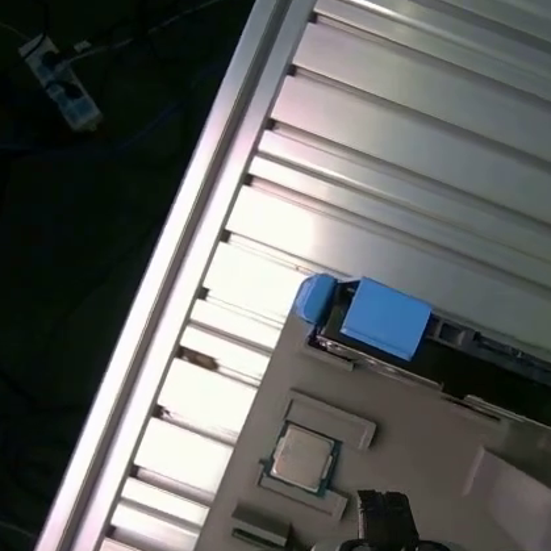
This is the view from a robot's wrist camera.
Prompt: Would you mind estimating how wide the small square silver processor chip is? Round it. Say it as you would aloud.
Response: Three centimetres.

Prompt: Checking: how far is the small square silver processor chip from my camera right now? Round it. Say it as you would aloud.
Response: Thirty-one centimetres.

